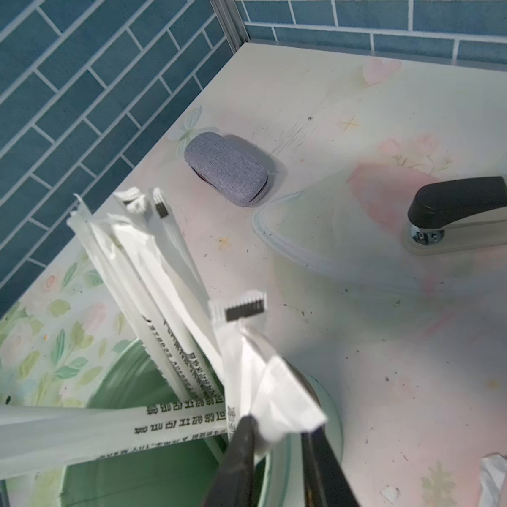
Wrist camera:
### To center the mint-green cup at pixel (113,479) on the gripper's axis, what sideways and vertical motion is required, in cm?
Move 8.3 cm left and 7.2 cm down.

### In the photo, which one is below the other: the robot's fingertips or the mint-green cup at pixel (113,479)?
In the photo, the mint-green cup at pixel (113,479) is below the robot's fingertips.

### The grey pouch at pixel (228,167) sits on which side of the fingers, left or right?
Left, that's it.

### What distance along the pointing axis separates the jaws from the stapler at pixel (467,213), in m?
That'd be 0.154 m.

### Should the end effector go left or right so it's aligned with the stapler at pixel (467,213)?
It's right for the stapler at pixel (467,213).

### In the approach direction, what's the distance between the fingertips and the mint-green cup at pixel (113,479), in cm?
Looks like 2.2 cm.

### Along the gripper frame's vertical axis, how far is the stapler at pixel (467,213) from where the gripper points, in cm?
You'd move 2.1 cm up.

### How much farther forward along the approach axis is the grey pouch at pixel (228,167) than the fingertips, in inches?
Still 12.7 in.

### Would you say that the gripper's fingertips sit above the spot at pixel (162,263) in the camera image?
No.

